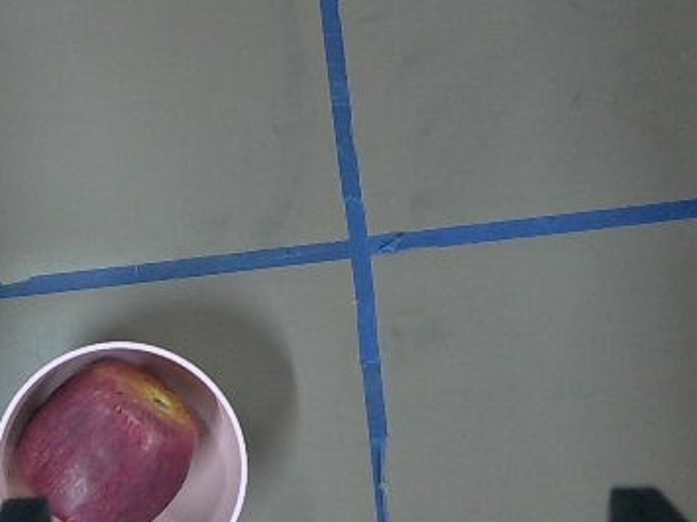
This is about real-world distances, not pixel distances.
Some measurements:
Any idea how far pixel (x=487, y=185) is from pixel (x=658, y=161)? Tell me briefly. From pixel (x=487, y=185) to pixel (x=658, y=161) it is 91 millimeters.
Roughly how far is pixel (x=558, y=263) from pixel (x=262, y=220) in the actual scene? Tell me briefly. The Euclidean distance from pixel (x=558, y=263) to pixel (x=262, y=220) measures 157 millimeters.
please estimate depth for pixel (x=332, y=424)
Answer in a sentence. In this image, the depth of pixel (x=332, y=424) is roughly 491 millimeters.
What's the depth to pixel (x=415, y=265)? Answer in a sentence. In this image, the depth of pixel (x=415, y=265) is roughly 487 millimeters.
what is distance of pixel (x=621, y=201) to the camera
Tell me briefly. Measured from the camera, pixel (x=621, y=201) is 496 millimeters away.
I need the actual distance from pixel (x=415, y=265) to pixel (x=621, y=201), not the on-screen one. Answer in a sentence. Measured point to point, pixel (x=415, y=265) and pixel (x=621, y=201) are 114 millimeters apart.
